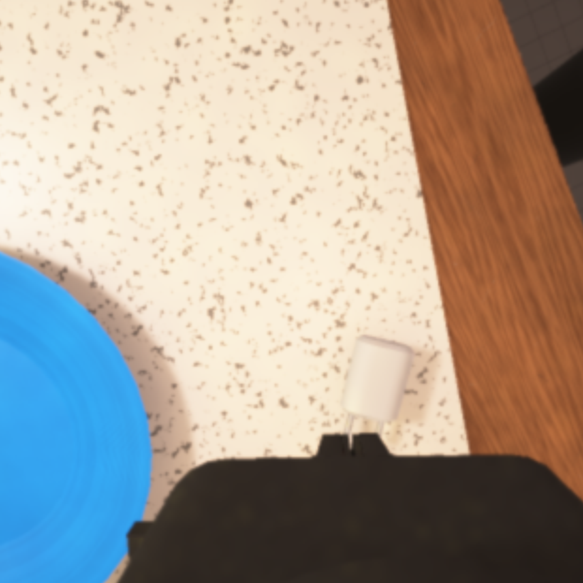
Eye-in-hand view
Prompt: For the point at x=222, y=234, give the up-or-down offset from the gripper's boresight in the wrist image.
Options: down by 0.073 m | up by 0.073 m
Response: up by 0.073 m

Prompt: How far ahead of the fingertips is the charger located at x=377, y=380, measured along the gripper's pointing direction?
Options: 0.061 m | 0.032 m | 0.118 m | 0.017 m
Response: 0.118 m

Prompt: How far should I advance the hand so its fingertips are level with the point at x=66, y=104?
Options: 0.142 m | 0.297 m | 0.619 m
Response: 0.142 m

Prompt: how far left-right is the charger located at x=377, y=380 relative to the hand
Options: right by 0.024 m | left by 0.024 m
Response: right by 0.024 m

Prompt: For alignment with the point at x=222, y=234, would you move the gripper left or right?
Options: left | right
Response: left

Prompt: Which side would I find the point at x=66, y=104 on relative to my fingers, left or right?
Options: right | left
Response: left

